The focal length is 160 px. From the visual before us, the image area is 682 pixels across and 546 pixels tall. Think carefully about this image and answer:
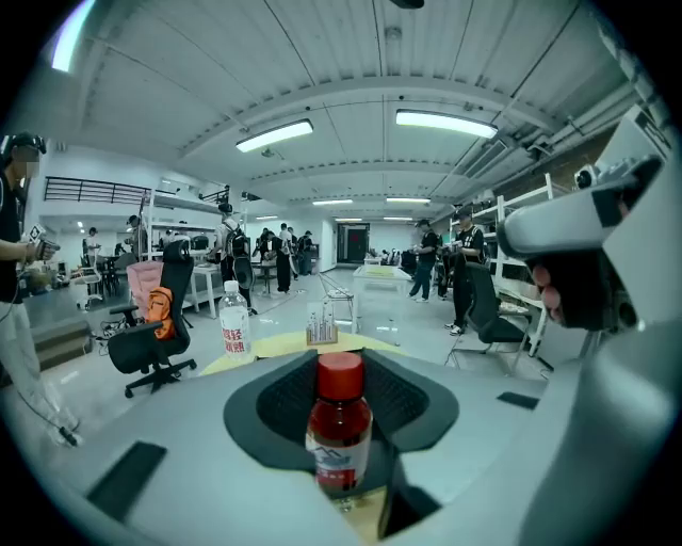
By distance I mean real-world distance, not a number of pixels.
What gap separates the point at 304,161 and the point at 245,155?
119.8 cm

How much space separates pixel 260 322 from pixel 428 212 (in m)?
5.484

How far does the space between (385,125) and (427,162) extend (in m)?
1.447

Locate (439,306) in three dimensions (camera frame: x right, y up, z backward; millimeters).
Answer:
(2024, -706, -2964)

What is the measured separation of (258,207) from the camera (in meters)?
4.949

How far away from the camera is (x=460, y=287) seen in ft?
6.077

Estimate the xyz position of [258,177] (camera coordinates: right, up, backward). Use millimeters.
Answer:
(-2102, 2416, -3480)

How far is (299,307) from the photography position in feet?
9.360

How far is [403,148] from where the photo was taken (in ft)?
7.825

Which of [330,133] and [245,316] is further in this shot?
[330,133]

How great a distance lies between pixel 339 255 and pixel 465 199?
4.419 meters

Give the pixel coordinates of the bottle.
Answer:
(339, 424)

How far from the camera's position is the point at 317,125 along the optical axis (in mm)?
1889

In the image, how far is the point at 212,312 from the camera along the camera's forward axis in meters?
1.995

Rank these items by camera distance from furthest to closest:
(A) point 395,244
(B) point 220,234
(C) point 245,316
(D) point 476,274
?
1. (A) point 395,244
2. (B) point 220,234
3. (D) point 476,274
4. (C) point 245,316

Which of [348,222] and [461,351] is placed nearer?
[461,351]

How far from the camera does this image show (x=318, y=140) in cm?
226.4

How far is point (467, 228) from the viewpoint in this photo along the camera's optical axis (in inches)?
67.21
